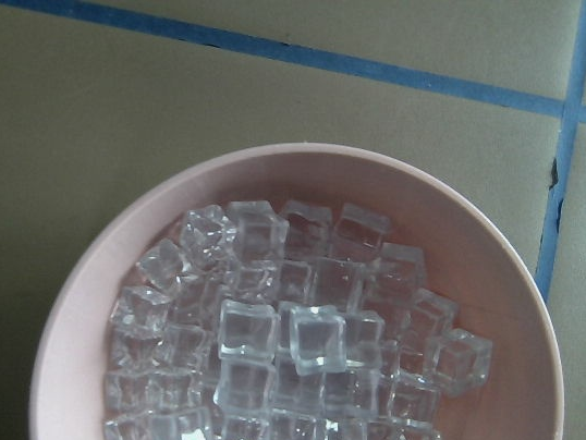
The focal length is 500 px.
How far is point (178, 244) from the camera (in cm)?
22.5
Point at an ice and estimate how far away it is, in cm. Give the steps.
Position in the image: (308, 220)
Endpoints: (306, 203), (306, 258)
Apparent size = 258 − 203 = 55 px
True size ≈ 2.6 cm
Distance = focal length × true size ÷ apparent size = 500 × 2.6 ÷ 55 = 23.6 cm
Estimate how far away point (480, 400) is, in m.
0.233
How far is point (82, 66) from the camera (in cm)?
27.3
